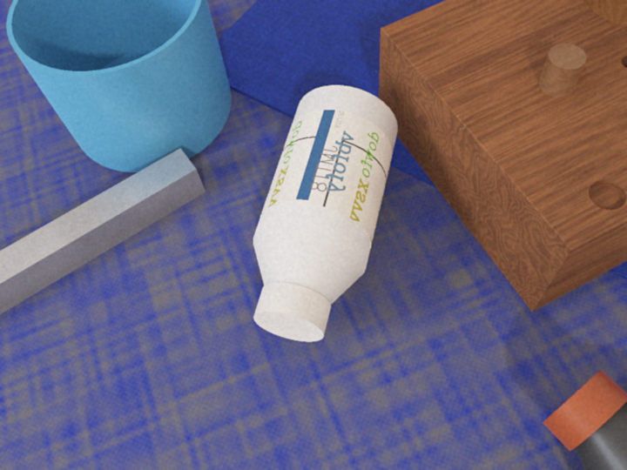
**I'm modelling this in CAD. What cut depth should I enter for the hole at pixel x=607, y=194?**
0.003 m

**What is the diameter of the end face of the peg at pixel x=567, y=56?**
0.015 m

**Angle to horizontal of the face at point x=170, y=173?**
0°

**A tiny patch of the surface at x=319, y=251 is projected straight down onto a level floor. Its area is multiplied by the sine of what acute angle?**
54°

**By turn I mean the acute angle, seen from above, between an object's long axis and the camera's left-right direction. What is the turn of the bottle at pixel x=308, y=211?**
76°

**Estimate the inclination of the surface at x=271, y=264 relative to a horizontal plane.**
49°

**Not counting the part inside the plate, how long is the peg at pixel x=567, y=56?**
0.016 m

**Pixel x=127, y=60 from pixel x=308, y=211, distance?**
0.188 m

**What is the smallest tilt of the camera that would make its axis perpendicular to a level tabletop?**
30°

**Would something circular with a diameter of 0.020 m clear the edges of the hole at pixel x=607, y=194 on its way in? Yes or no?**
no

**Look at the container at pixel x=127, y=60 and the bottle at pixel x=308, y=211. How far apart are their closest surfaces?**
0.048 m

